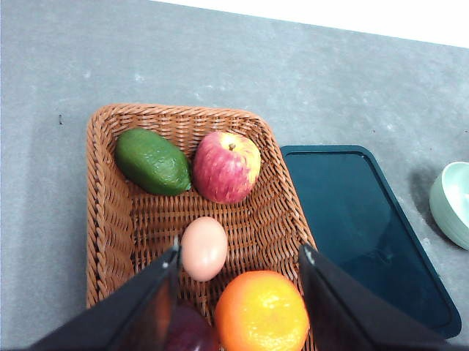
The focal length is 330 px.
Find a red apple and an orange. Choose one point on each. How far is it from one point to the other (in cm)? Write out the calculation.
Red apple: pixel (226, 165), depth ≈ 32.4 cm
Orange: pixel (263, 312), depth ≈ 26.0 cm
Gap across the image ≈ 12.1 cm
Depth gap = 32.4 - 26.0 = 6.4 cm
Straight-line distance = √(gap across the image² + depth gap²) = √(12.1² + 6.4²) = 13.7 cm
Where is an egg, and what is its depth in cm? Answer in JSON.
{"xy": [204, 248], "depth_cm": 29.9}
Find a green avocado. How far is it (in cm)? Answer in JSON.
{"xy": [152, 161], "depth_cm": 32.2}
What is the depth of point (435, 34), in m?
0.84
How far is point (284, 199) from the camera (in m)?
0.35
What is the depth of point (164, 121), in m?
0.37
